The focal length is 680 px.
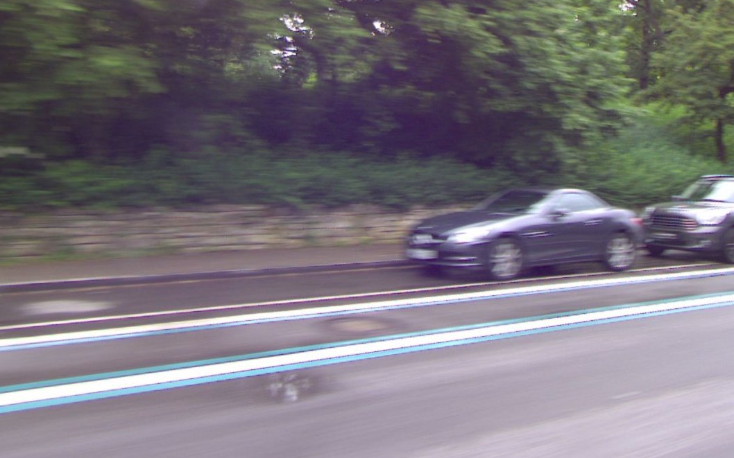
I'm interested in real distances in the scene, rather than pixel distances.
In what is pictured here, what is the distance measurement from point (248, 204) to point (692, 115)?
52.6 ft

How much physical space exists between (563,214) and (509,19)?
14.1ft

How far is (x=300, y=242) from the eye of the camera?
1221 cm

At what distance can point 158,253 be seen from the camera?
1032 cm

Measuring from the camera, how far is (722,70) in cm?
2254

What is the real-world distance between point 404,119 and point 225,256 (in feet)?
32.7

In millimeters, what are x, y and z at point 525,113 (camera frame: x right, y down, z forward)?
(3696, -2595, 16035)

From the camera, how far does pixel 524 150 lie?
15.4 meters

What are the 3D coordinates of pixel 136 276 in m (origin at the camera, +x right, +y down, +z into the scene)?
(-3.05, 0.60, 8.94)

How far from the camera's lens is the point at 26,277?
27.4ft

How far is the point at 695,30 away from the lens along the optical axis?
21.1 metres

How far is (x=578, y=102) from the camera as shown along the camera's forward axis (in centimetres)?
1528

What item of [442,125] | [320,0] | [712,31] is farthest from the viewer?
[712,31]

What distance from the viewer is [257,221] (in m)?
12.2

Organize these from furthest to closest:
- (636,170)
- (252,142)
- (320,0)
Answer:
1. (636,170)
2. (252,142)
3. (320,0)

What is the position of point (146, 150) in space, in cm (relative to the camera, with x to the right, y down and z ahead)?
(-367, -126, 1107)

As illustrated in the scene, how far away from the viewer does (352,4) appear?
13.2 meters

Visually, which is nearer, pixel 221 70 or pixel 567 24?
pixel 221 70

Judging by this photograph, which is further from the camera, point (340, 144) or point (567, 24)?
point (567, 24)

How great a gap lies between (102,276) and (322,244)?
444 centimetres

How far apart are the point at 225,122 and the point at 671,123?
17.5 m

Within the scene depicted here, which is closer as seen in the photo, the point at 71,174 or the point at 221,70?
the point at 71,174

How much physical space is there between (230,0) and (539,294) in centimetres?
588
